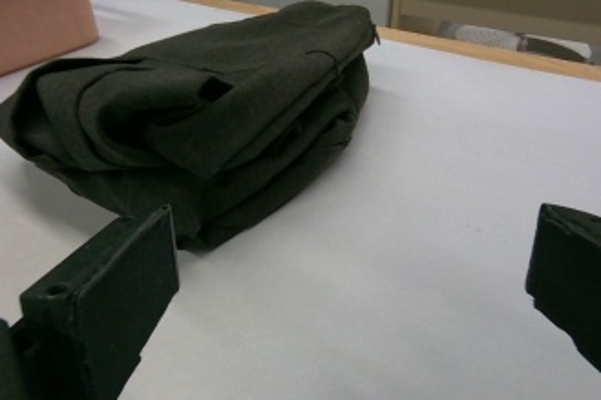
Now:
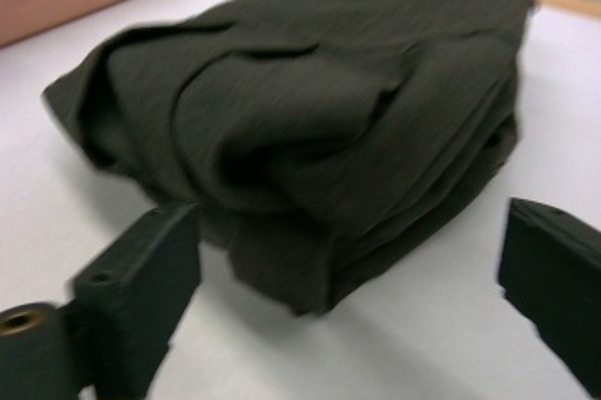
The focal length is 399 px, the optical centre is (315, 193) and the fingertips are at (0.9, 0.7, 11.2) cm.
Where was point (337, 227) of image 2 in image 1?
[191, 169]
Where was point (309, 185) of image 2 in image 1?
[168, 140]
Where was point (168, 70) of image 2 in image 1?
[78, 79]
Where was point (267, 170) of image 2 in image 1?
[142, 135]
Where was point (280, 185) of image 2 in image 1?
[151, 144]
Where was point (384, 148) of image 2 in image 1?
[222, 117]
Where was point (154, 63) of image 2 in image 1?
[70, 77]
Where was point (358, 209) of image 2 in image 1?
[205, 157]
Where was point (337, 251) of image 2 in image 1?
[207, 201]
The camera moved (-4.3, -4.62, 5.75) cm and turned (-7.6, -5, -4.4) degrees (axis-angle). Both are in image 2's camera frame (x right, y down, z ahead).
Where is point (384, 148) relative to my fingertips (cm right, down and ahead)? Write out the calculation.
Same point in image 1: (222, 117)
Lens distortion: small
With the camera's turn undone = (222, 117) rotated by (7.6, 5, 4.4) degrees = (264, 56)
Shift in x = 264 − 384 = -120 px
Pixels from centre = 264 − 315 = -51 px
Depth = (focal length × move right − pixels from centre × move ahead) / shift = (399 × (-4.3) − (-51) × 5.75) / (-120) = (-1715.7 − (-293.25)) / (-120) = -1422.45 / (-120) = 11.9 cm
Right of the camera = (x − centre x) × depth / focal length = (384 − 315) × 11.9 / 399 = 2.1 cm
Down from the camera = (y − centre y) × depth / focal length = (148 − 193) × 11.9 / 399 = -1.3 cm
Offset = (right, down, depth) − fingertips = (2.1, -1.3, 11.9) − (0.9, 0.7, 11.2) = (1.2, -2.0, 0.7) cm
Would closing now pinch that exact spot? maybe
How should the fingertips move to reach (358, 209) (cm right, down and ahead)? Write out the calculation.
Same point in image 1: (205, 157)
Lens distortion: small
With the camera's turn undone = (205, 157) rotated by (7.6, 5, 4.4) degrees = (245, 97)
Shift in x = 245 − 358 = -113 px
Pixels from centre = 245 − 315 = -70 px
Depth = (focal length × move right − pixels from centre × move ahead) / shift = (399 × (-4.3) − (-70) × 5.75) / (-113) = (-1715.7 − (-402.5)) / (-113) = -1313.2 / (-113) = 11.6 cm
Right of the camera = (x − centre x) × depth / focal length = (358 − 315) × 11.6 / 399 = 1.3 cm
Down from the camera = (y − centre y) × depth / focal length = (209 − 193) × 11.6 / 399 = 0.5 cm
Offset = (right, down, depth) − fingertips = (1.3, 0.5, 11.6) − (0.9, 0.7, 11.2) = (0.4, -0.2, 0.4) cm
Would closing now pinch that exact spot? yes
